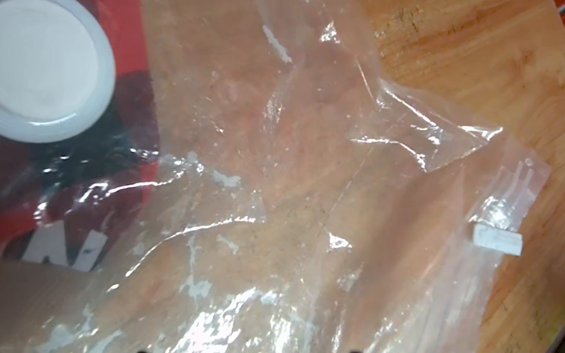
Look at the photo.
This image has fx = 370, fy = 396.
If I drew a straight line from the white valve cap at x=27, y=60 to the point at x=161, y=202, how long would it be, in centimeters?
8.8 cm
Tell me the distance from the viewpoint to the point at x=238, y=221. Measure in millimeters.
206 mm
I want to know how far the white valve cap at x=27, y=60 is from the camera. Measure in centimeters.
11.7 cm
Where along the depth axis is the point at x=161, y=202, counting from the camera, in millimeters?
185 mm
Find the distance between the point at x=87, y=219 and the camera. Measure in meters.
0.146 m
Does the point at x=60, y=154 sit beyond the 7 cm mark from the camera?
yep
